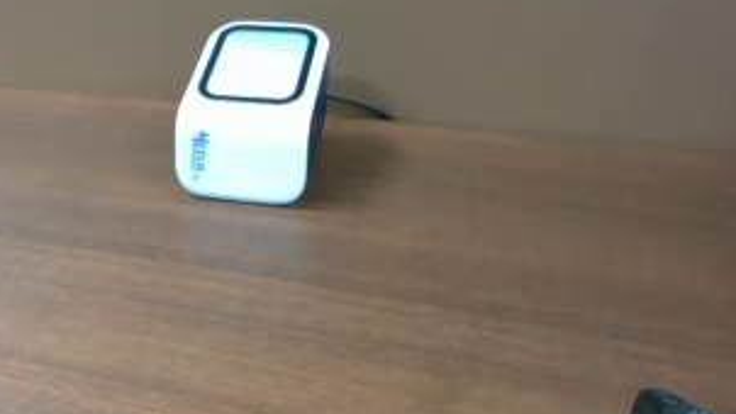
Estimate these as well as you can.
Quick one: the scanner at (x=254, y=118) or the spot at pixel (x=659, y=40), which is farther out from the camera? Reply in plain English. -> The spot at pixel (x=659, y=40) is farther.
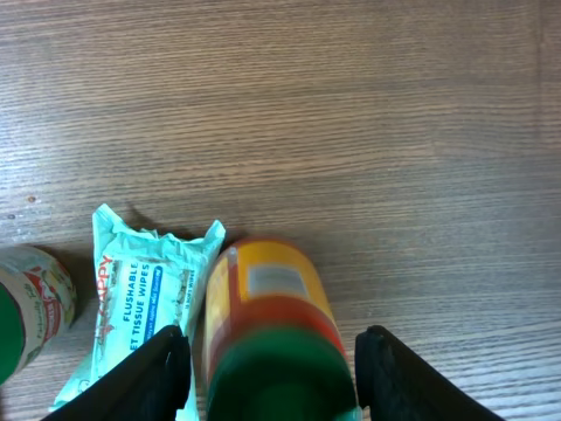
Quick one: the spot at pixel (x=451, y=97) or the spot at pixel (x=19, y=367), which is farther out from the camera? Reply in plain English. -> The spot at pixel (x=451, y=97) is farther.
